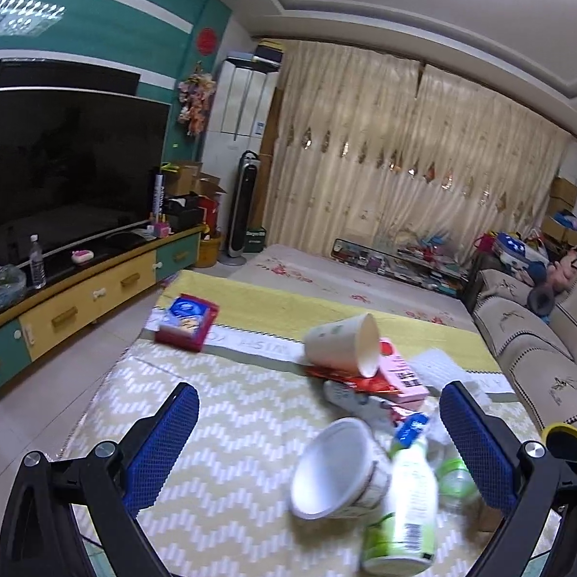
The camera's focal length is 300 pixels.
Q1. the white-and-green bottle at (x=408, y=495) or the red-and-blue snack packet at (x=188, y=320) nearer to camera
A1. white-and-green bottle

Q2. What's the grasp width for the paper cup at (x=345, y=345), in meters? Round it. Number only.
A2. 0.07

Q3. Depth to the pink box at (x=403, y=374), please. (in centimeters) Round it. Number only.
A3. 37

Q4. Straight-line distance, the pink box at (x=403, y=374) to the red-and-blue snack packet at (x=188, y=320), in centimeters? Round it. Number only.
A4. 30

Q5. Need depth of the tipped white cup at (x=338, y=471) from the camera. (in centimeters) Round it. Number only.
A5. 21

